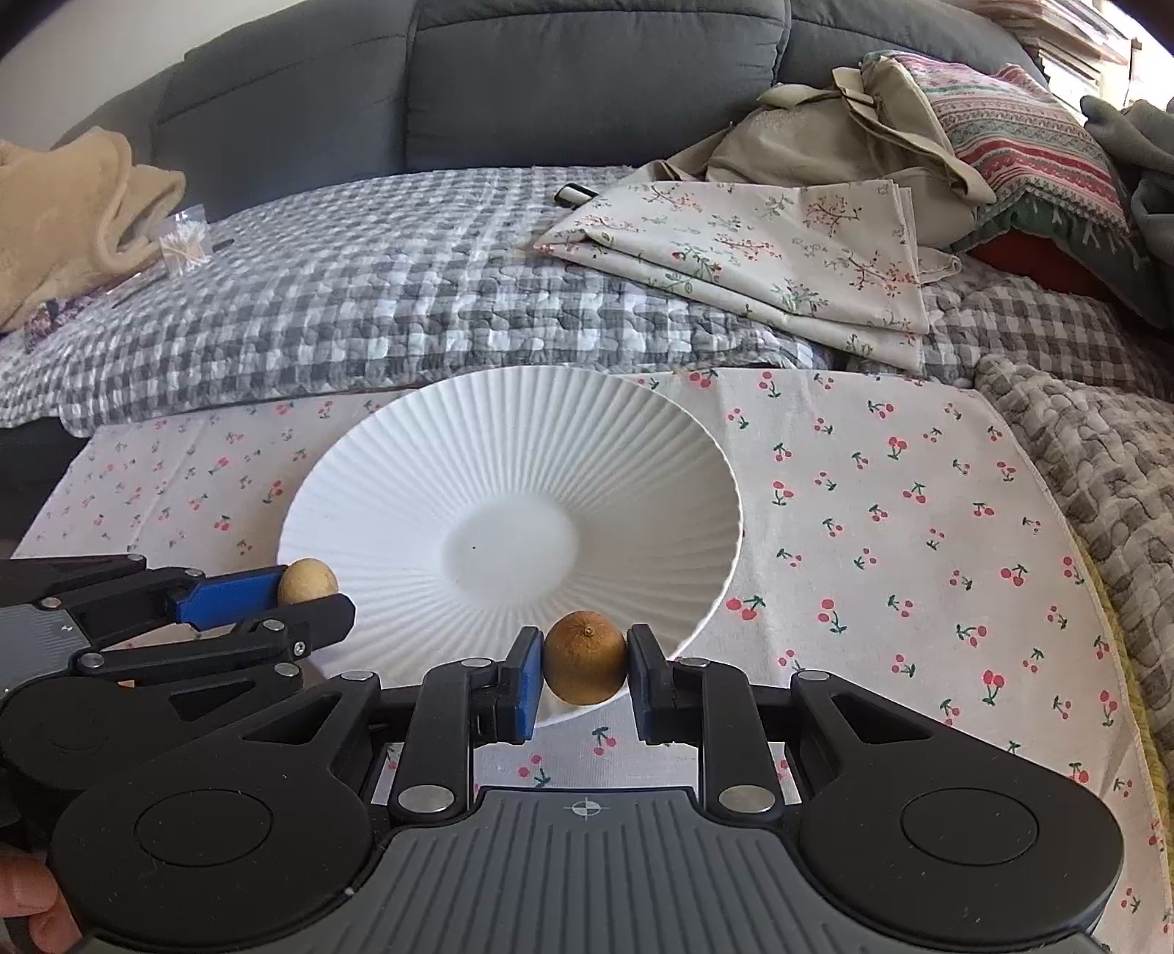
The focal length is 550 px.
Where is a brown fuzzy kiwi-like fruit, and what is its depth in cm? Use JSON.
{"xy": [585, 650], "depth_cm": 12.7}
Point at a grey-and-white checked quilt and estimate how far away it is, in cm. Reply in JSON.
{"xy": [401, 279], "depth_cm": 39.0}
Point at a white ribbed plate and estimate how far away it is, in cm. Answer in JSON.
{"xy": [503, 501], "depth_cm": 29.1}
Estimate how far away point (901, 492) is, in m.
0.281
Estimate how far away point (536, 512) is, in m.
0.286
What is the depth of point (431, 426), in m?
0.301
